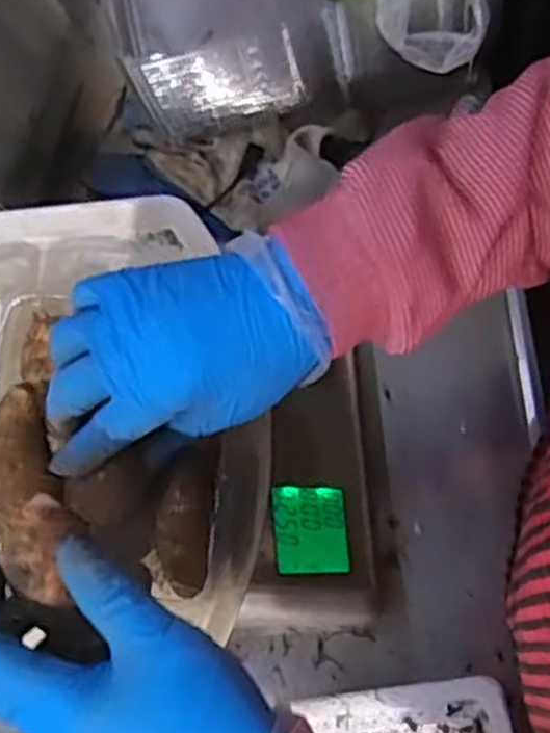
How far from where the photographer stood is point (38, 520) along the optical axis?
1.064 feet

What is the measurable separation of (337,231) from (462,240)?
0.179 ft

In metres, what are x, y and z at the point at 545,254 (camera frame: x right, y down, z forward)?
(0.129, -0.052, 0.390)

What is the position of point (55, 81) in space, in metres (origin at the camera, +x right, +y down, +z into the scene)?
(-0.161, -0.212, 0.702)

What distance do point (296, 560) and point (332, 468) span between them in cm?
7.9

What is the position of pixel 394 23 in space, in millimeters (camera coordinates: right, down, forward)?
(79, -213, 552)

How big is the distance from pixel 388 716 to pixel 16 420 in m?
0.276

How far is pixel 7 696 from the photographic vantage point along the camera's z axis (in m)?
0.296

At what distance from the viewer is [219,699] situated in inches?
11.29

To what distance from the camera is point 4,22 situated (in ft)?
2.122

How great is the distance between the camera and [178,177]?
0.682 metres

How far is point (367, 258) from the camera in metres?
0.368

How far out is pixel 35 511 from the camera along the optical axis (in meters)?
0.326

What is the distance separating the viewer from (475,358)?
1.973ft

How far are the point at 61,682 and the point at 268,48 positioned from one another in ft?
1.592

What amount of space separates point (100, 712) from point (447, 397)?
0.375 metres

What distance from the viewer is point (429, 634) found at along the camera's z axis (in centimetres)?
53.8
